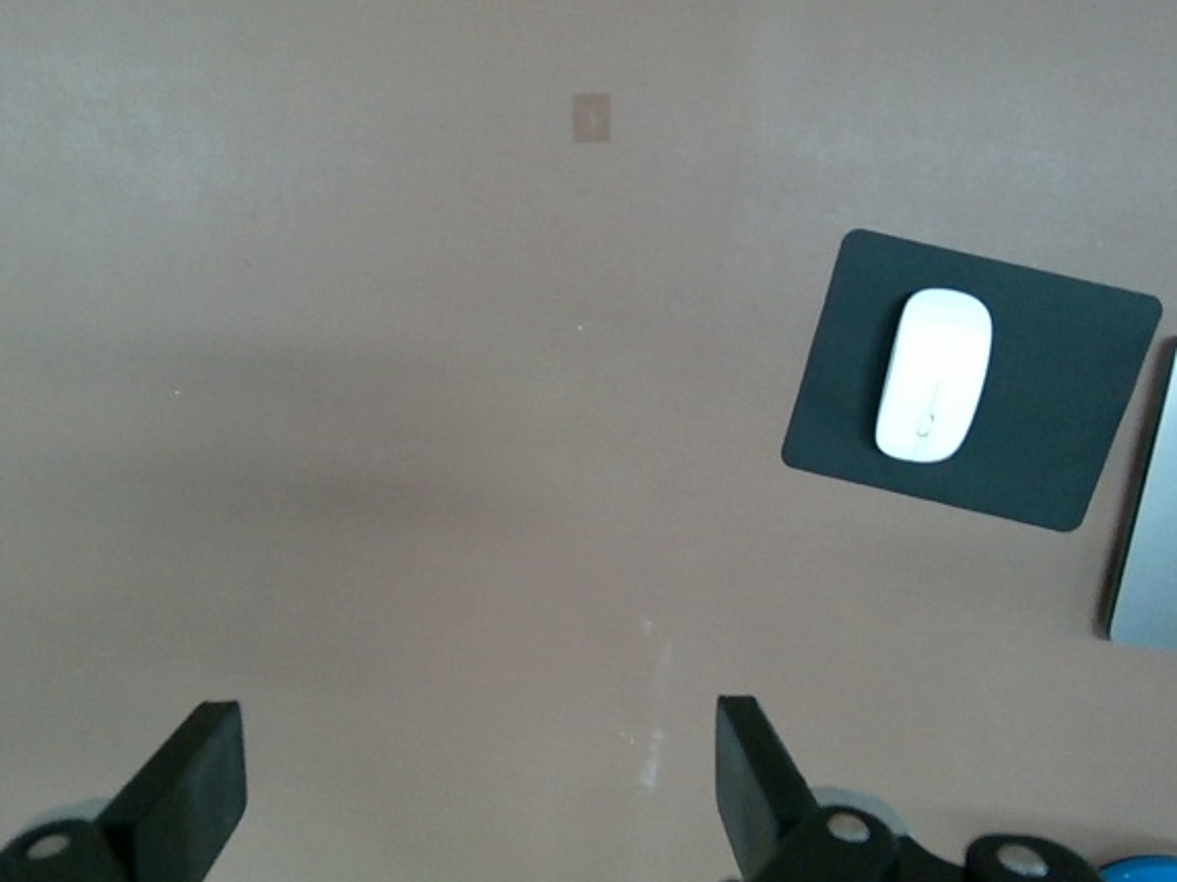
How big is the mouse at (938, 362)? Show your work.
Actual size ~ 11.4 cm
Opposite edges: (915, 463), (955, 290)
Apparent size = sqrt((955 - 915)**2 + (463 - 290)**2) = 178 px
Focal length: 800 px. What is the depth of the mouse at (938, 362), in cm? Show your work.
Distance from the camera = focal length * actual size / apparent size = 800 * 11.4 / 178 = 51.2 cm
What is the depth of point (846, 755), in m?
0.581
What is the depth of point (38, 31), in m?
0.531
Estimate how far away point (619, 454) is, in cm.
55.3
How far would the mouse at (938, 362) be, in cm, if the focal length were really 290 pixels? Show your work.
Distance from the camera = focal length * actual size / apparent size = 290 * 11.4 / 178 = 18.6 cm
